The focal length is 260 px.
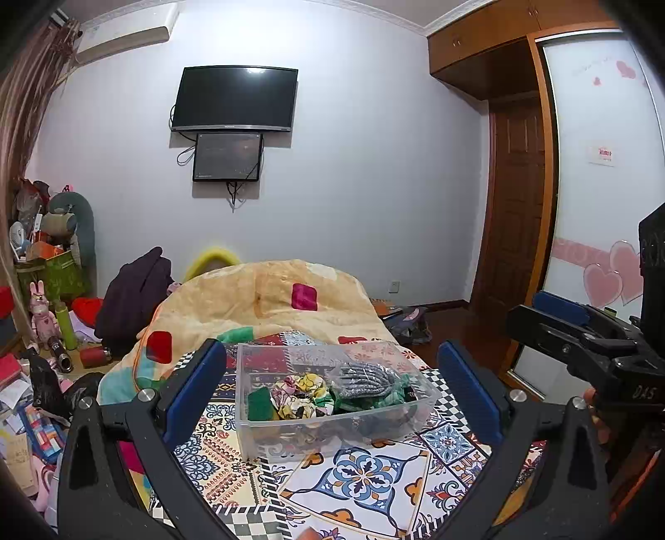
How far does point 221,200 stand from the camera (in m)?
1.386

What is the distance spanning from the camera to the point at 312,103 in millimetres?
1378

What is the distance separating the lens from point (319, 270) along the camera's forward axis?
35.34 inches

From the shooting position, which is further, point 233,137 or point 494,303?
point 494,303

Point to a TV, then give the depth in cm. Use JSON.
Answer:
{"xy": [235, 100], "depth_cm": 115.8}

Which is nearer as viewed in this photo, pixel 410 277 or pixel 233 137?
pixel 233 137

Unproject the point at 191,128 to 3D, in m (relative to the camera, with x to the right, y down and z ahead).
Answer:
(-0.806, -0.794, 1.128)

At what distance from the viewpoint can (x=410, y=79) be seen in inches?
59.74

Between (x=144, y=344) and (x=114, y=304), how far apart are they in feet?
0.752

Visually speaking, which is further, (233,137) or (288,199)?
(288,199)

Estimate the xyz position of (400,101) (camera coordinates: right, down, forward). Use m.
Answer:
(0.498, -1.232, 1.549)

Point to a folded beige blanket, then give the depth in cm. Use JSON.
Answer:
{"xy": [266, 299], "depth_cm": 74.5}

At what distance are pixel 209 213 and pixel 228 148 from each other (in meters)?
0.401

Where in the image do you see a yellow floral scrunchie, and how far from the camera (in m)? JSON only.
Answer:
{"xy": [301, 395], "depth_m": 0.299}

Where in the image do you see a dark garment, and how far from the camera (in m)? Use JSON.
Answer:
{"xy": [133, 299], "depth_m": 0.623}

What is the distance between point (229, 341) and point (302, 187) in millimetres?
1185

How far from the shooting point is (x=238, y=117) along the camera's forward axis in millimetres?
1199

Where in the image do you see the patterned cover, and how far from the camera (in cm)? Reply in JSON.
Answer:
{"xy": [362, 478], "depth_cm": 22.0}

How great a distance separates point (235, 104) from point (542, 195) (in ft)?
7.146

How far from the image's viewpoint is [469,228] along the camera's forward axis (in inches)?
81.54

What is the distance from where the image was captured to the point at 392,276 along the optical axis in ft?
6.317

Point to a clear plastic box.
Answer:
(249, 432)

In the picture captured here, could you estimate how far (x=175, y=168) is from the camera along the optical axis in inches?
48.49
